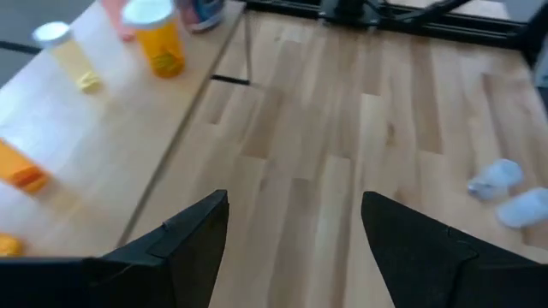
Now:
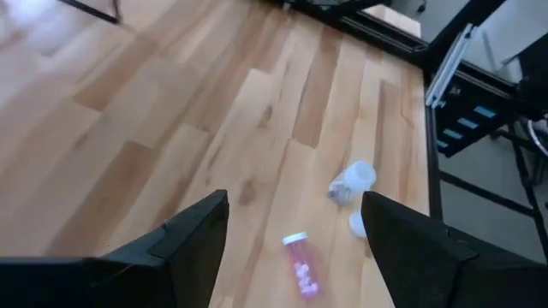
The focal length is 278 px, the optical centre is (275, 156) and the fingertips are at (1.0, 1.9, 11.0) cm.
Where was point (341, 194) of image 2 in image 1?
[481, 191]
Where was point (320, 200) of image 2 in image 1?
[462, 199]
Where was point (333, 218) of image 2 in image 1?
[479, 213]
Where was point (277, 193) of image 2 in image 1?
[423, 199]
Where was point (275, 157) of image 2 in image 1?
[410, 169]
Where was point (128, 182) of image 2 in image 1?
[307, 210]
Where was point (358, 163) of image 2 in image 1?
[502, 162]
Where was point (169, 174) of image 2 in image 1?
[335, 198]
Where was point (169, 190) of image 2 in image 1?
[338, 211]
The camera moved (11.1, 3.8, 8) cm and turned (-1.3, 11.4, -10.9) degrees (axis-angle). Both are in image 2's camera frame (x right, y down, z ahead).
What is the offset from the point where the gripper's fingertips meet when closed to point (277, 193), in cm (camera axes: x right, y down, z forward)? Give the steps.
Match in image 1: (423, 199)
Lens distortion: small
Corrected for the turn = (423, 199) rotated by (1.3, -11.4, 10.9) degrees = (349, 210)
Shift in x = 349 - 277 = 72 px
Pixels from centre = 349 - 275 = 74 px
Depth = (focal length * move right - pixels from centre * move ahead) / shift = (278 * 11.1 - 74 * 8) / 72 = (3085.8 - 592) / 72 = 2493.8 / 72 = 34.6 cm
Right of the camera = (x - centre x) * depth / focal length = (277 - 275) * 34.6 / 278 = 0.2 cm
Down from the camera = (y - centre y) * depth / focal length = (193 - 156) * 34.6 / 278 = 4.6 cm
From the fingertips = (right, down, depth) - fingertips = (0.2, 4.6, 34.6) - (1.0, 1.9, 11.0) = (-0.8, 2.7, 23.6) cm
If I closed now, would that point be between the fingertips? no
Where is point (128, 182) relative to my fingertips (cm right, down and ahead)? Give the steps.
Match in image 1: (307, 210)
Lens distortion: small
Corrected for the turn = (307, 210) rotated by (1.3, -11.4, 10.9) degrees = (242, 203)
Shift in x = 242 - 128 = 114 px
Pixels from centre = 242 - 275 = -33 px
Depth = (focal length * move right - pixels from centre * move ahead) / shift = (278 * 11.1 - (-33) * 8) / 114 = (3085.8 - (-264)) / 114 = 3349.8 / 114 = 29.4 cm
Right of the camera ≈ -15.7 cm
Down from the camera ≈ 2.8 cm
From the fingertips = (right, down, depth) - fingertips = (-15.7, 2.8, 29.4) - (1.0, 1.9, 11.0) = (-16.7, 0.9, 18.4) cm
If I closed now, would that point be between the fingertips? no
